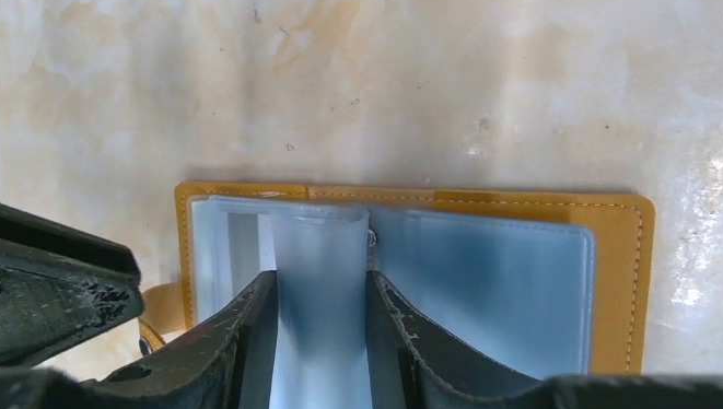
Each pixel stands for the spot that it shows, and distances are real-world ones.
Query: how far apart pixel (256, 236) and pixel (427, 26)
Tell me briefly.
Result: Looks like 3.7 inches.
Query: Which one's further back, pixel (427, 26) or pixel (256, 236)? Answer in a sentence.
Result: My answer is pixel (256, 236).
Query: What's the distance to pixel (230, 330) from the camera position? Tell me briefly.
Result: Roughly 3.6 inches from the viewpoint.
